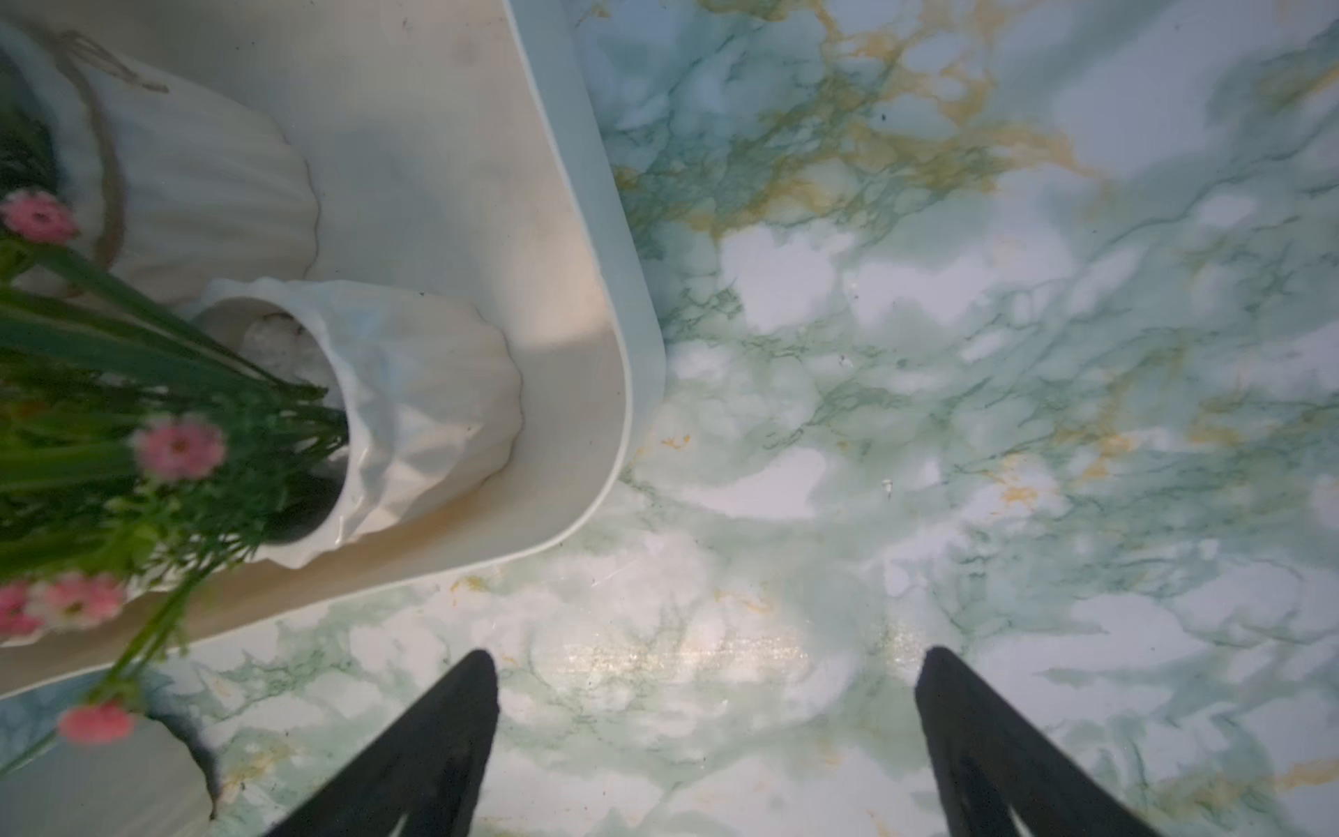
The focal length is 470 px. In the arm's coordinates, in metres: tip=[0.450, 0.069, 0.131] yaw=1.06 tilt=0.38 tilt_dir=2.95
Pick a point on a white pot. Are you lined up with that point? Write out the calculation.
White pot: at (427, 413)
Going straight down, the gripper lands at: (730, 500)
Error right in the picture ≈ -0.101 m
Error up in the picture ≈ 0.042 m
Picture right, in the arm's axes = (cos(yaw), sin(yaw)) = (cos(1.06), sin(1.06)) = (0.489, 0.872)
Picture up, in the arm's axes = (-sin(yaw), cos(yaw)) = (-0.872, 0.489)
Move = error right * picture right + error up * picture up = -0.101 * (0.489, 0.872) + 0.042 * (-0.872, 0.489) = (-0.086, -0.068) m
New position = tip + move = (0.450, 0.069) + (-0.086, -0.068) = (0.364, 0.001) m
Distance to move = sqrt((-0.086)^2 + (-0.068)^2) = 0.110 m
Lined up (within 0.02 m)? 0.110 >= 0.02, so no
